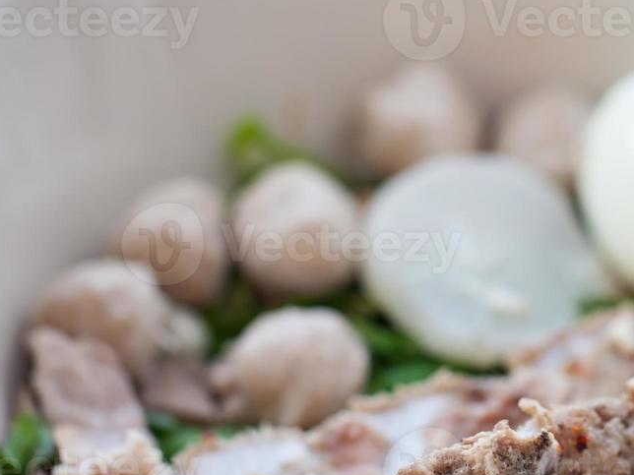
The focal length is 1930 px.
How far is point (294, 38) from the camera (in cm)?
39.3
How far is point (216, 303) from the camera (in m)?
0.374
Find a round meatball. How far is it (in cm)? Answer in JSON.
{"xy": [291, 368], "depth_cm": 34.5}
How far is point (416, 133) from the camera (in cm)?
38.5
